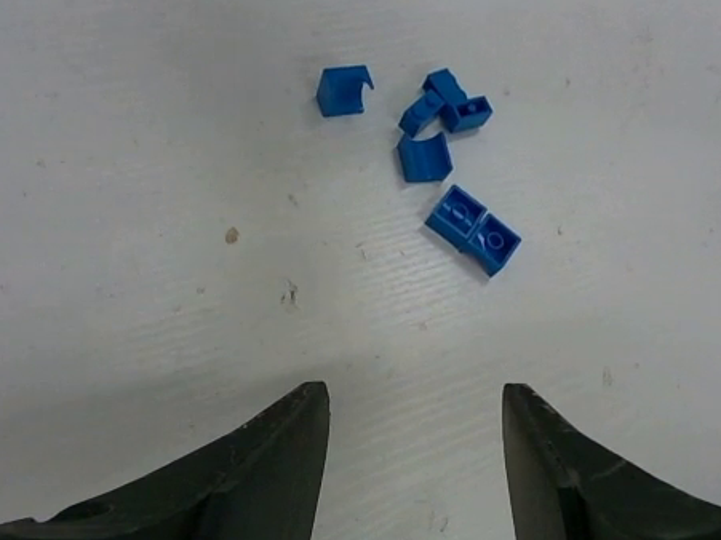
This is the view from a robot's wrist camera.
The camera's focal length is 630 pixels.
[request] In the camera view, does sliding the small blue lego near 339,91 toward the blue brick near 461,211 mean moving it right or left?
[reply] right
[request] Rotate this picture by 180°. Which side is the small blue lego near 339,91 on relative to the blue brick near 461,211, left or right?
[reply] right
